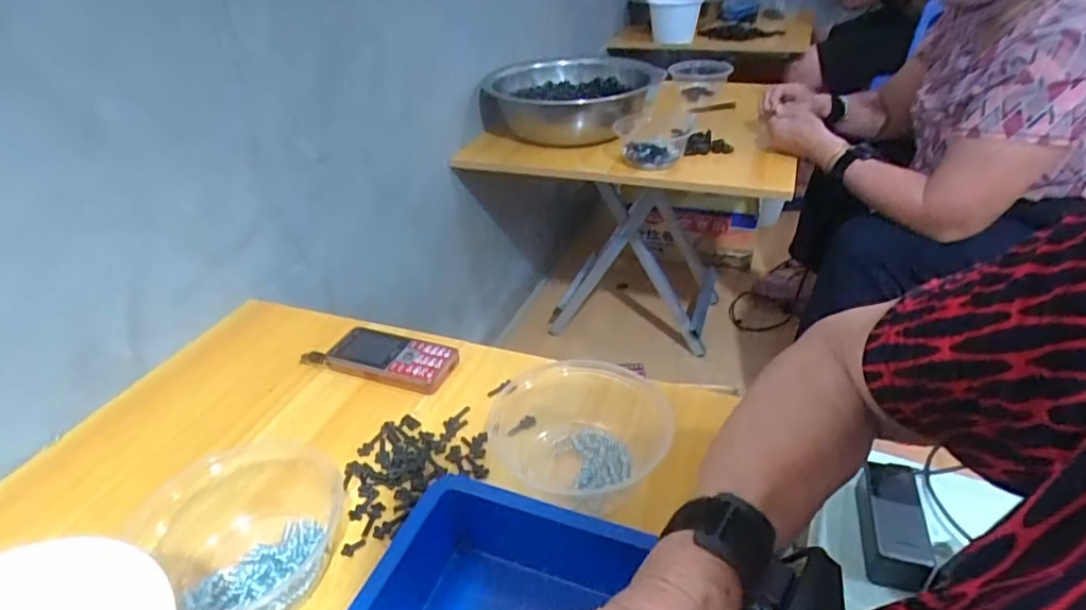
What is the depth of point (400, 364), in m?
0.59
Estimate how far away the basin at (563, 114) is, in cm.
120.4
